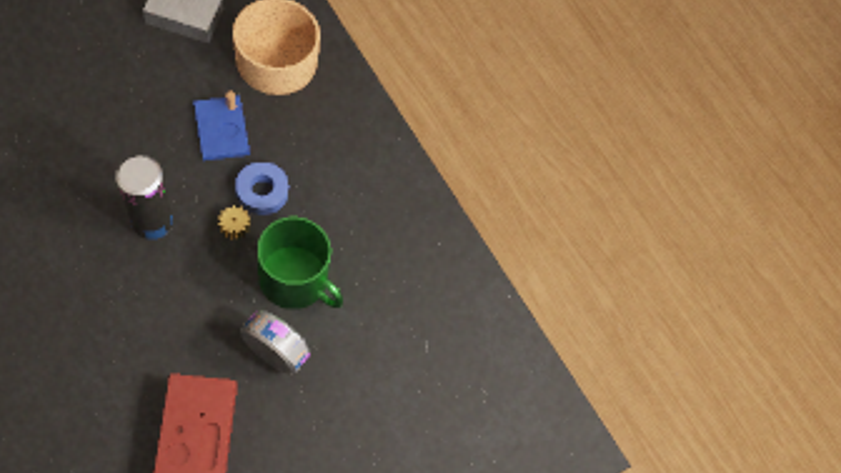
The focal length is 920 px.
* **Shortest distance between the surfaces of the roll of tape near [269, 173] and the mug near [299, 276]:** 5 cm
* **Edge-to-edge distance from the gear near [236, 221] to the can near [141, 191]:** 6 cm
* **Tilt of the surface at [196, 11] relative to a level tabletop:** 1°
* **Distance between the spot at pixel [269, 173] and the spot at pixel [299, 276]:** 15 cm
